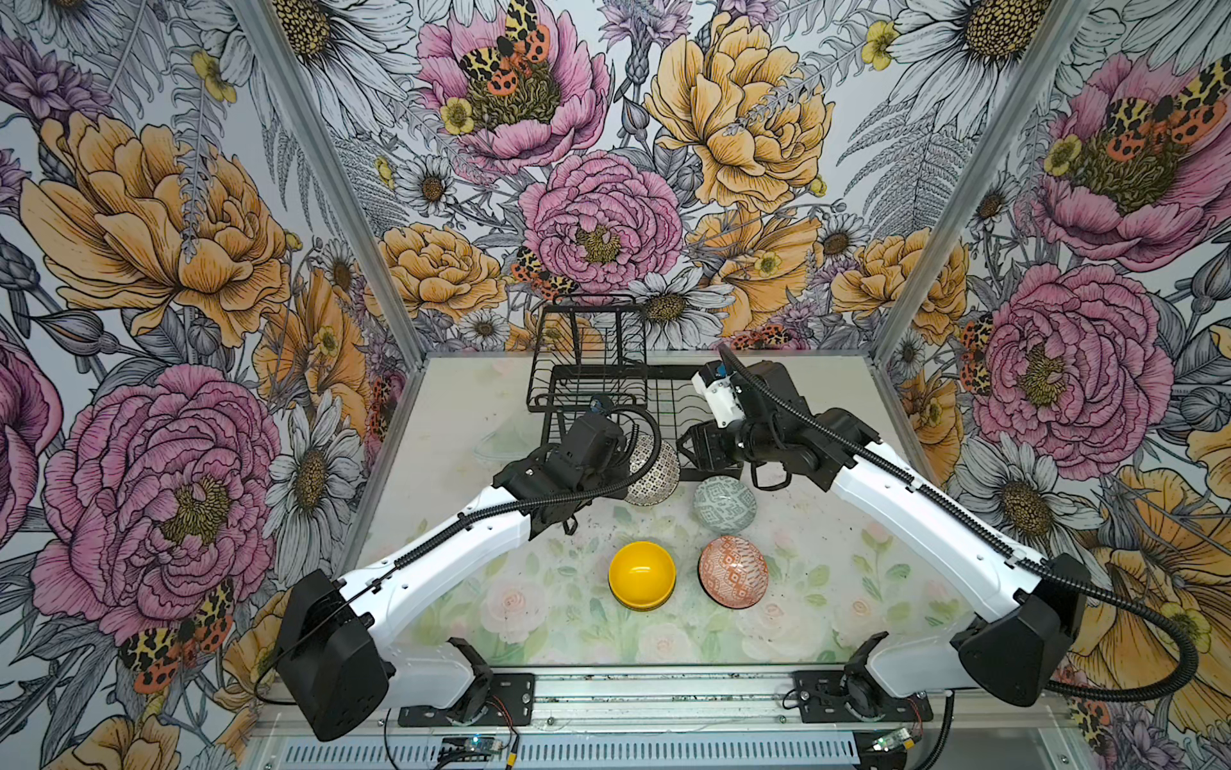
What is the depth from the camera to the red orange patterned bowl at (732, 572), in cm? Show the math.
Real size: about 11.9 cm
Opposite edges: (732, 536), (732, 609)
Size in the image = 609 - 536 = 73 px
Focal length: about 490 px
Depth = focal length * real size / size in the image = 490 * 11.9 / 73 = 79.9 cm
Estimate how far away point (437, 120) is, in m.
0.853
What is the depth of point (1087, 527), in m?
0.718
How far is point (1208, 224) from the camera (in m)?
0.569
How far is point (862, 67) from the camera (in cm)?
80.2
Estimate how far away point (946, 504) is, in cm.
46.4
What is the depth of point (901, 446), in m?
1.077
